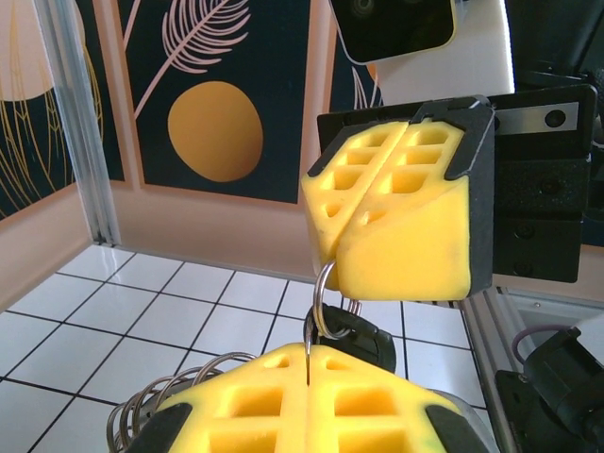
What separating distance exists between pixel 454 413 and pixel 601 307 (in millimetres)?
795

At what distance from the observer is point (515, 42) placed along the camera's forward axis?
18.0 cm

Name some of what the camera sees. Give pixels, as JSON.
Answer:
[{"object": "key", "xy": [354, 338]}]

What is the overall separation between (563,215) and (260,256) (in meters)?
0.658

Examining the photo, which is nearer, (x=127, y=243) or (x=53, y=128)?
(x=53, y=128)

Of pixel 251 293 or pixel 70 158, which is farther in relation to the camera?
pixel 70 158

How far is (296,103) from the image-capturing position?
613mm

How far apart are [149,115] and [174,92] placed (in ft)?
0.223

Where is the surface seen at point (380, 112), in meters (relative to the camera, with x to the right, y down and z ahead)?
(0.033, -0.047, 0.152)

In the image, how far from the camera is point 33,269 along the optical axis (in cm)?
63.7

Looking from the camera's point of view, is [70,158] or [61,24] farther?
[70,158]

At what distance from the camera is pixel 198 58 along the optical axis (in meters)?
0.606

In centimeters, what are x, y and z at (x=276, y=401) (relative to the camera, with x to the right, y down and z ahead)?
(-0.5, 3.3, 7.1)

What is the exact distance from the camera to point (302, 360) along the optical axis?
0.265ft

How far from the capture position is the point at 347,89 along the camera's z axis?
0.588 metres

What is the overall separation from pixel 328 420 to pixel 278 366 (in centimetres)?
2.3

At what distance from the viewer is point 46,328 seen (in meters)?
0.535

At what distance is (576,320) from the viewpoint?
628mm
